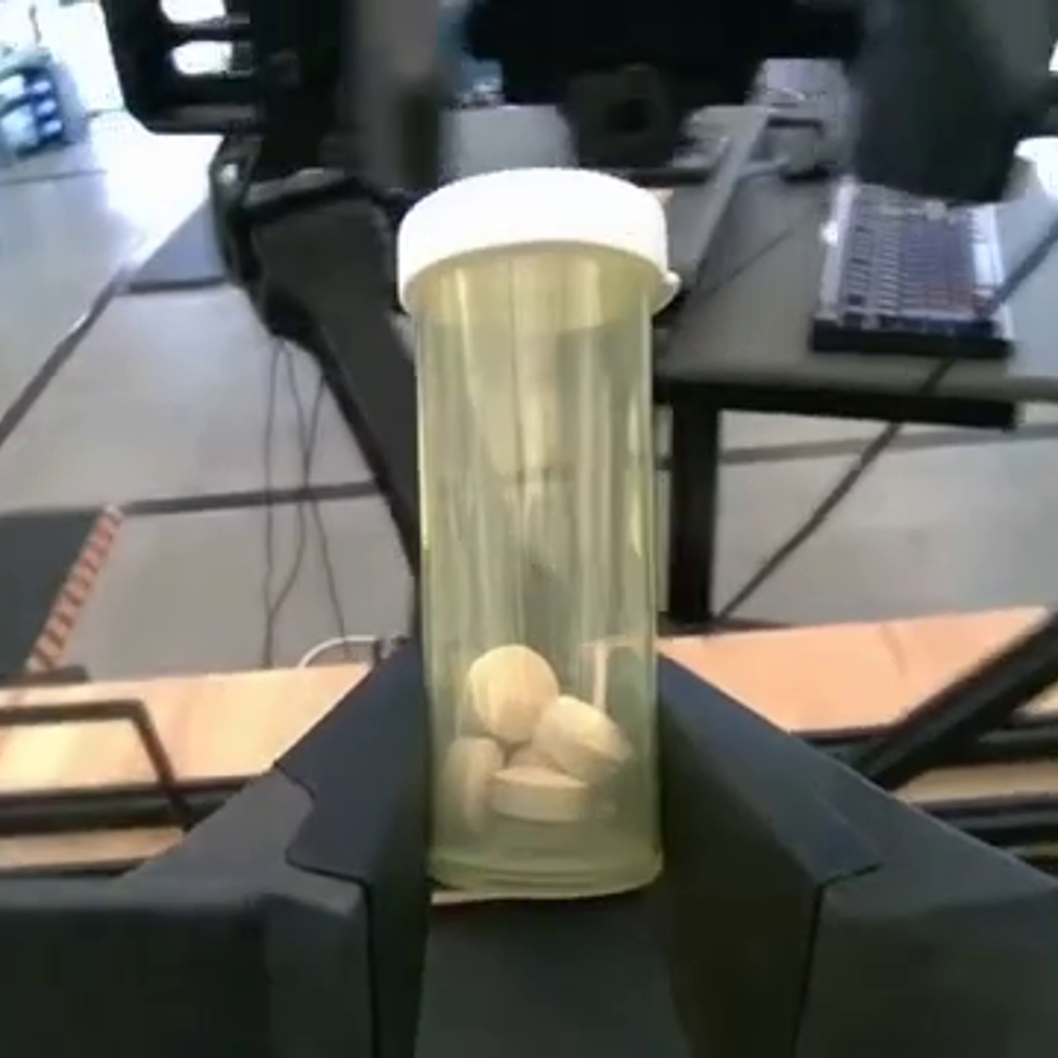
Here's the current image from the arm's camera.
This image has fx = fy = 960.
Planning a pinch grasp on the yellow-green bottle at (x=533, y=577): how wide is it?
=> 2.1 centimetres
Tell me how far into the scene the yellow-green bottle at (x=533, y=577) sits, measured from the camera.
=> 8.2 centimetres
